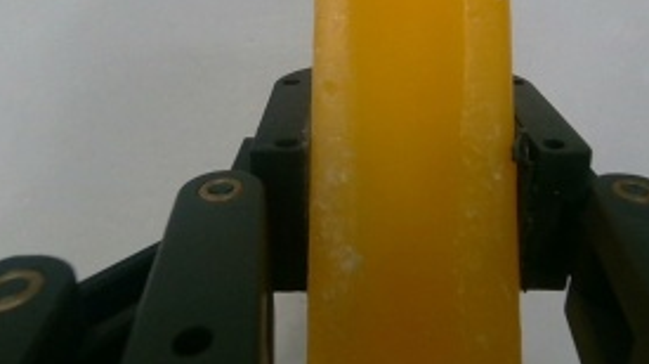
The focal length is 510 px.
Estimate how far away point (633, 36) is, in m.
0.195
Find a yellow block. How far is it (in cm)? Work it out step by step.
Position in the image: (411, 291)
Edge pixels: (312, 122), (513, 122)
Size in the image = 513 − 312 = 201 px
Real size ≈ 3.3 cm
Distance from the camera = focal length × real size / size in the image = 510 × 3.3 / 201 = 8.4 cm
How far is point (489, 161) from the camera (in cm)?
8.2
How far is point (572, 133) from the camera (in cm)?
8.4
